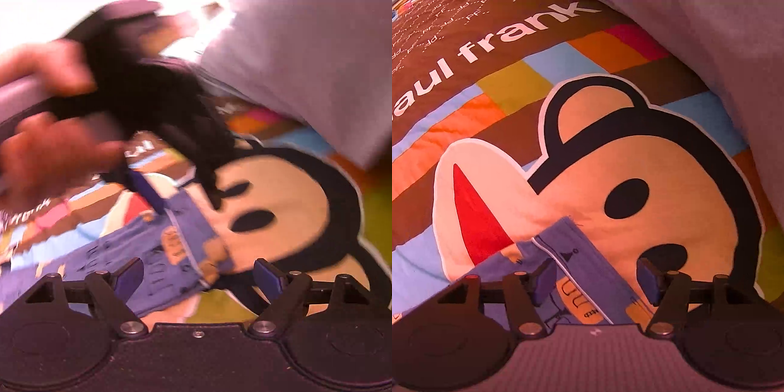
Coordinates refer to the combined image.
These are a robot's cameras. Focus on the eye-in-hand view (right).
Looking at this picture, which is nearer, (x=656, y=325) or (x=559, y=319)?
(x=656, y=325)

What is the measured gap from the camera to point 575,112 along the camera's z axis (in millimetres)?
214

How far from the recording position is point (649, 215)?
19.0 centimetres

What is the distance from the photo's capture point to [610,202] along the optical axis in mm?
195

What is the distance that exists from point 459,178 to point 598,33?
0.25m

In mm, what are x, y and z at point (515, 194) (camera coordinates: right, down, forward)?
(-68, -3, 201)

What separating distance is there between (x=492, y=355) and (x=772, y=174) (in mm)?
211

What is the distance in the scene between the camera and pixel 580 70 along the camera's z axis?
0.23 meters

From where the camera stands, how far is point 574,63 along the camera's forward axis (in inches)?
9.02

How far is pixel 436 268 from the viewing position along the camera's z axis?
0.622 feet

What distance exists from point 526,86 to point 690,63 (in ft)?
0.61

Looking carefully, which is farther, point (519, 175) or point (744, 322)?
point (519, 175)

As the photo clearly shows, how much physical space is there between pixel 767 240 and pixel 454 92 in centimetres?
41.5

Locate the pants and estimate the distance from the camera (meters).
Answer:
(582, 271), 0.169 meters

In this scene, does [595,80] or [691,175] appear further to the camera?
[595,80]

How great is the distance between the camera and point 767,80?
0.09m

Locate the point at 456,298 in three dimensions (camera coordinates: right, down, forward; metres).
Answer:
(-0.053, 0.040, 0.071)

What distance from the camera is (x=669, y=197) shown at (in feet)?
0.63
